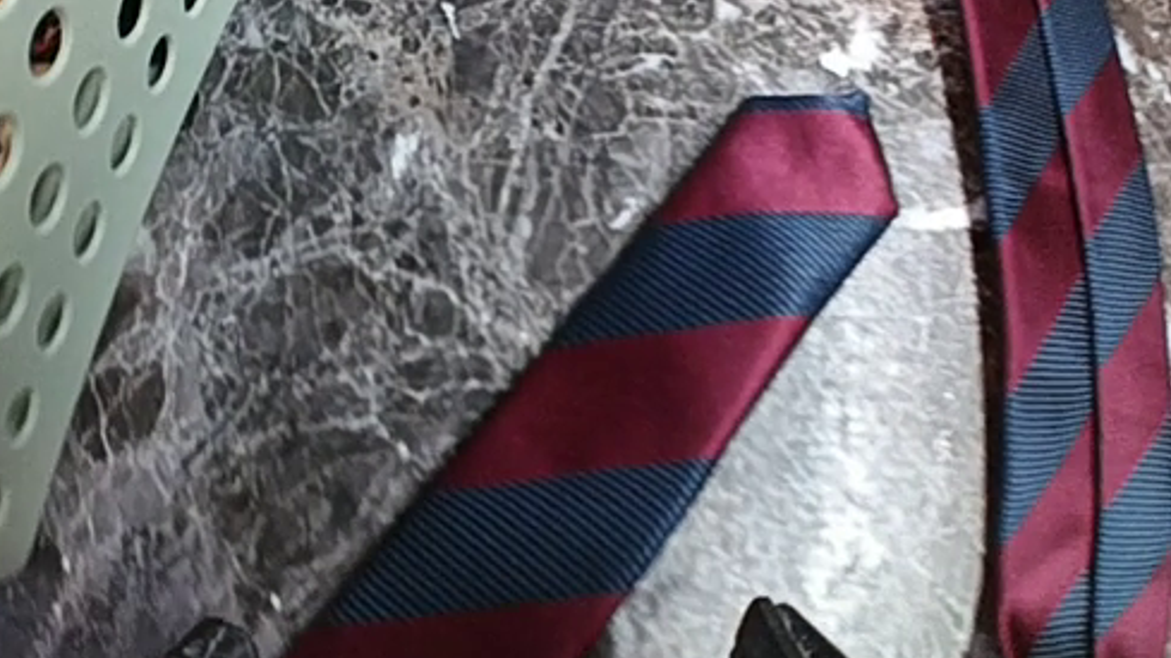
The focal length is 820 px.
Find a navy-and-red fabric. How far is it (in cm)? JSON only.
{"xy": [449, 640], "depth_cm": 11.4}
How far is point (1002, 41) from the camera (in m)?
0.150
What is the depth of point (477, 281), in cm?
13.8
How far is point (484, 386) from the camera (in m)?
0.132
